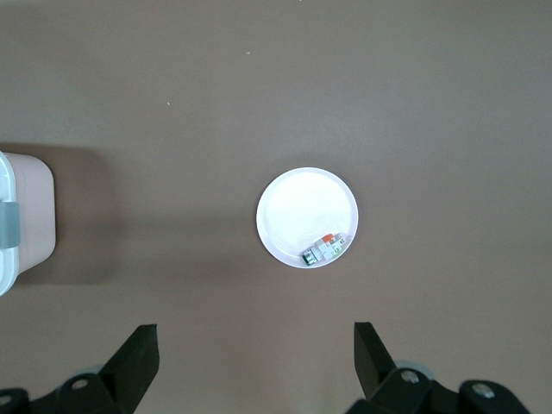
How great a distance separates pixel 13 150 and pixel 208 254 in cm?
39.7

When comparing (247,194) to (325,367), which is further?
(325,367)

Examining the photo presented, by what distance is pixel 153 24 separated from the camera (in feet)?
1.889

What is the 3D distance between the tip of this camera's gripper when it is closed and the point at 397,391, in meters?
0.081

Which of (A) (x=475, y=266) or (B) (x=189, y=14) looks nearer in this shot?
(B) (x=189, y=14)

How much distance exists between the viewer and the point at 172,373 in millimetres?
651

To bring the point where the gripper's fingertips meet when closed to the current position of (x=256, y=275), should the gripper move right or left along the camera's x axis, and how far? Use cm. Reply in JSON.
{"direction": "left", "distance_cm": 3.0}

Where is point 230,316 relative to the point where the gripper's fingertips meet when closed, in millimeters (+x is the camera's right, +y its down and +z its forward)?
(-80, 147, 475)

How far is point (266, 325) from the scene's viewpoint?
642 mm

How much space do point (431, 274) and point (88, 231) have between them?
653 mm

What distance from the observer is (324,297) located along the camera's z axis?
2.091 ft

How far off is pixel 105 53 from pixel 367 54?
46.1 centimetres

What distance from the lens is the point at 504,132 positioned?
23.85 inches

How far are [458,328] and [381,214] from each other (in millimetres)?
277

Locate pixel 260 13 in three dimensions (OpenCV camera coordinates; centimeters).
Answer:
(-3.0, -33.9, 57.6)

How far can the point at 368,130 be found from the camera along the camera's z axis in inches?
23.73

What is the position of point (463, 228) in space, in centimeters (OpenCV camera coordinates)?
(35.0, 3.9, 62.6)

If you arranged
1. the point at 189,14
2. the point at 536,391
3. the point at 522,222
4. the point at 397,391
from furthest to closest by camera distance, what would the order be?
the point at 536,391, the point at 522,222, the point at 189,14, the point at 397,391

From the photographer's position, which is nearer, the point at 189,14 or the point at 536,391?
the point at 189,14

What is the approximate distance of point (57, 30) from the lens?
0.575 metres

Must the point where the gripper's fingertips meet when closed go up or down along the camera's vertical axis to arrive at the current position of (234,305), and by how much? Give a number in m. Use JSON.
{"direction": "down", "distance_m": 0.126}

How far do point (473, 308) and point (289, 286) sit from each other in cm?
36.2

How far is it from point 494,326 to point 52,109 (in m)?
0.927

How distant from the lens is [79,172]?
1.981 ft

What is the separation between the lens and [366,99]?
0.596 metres

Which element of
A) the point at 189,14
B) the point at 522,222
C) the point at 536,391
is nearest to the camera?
the point at 189,14

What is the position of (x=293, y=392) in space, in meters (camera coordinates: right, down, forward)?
(0.031, 0.365, 0.659)
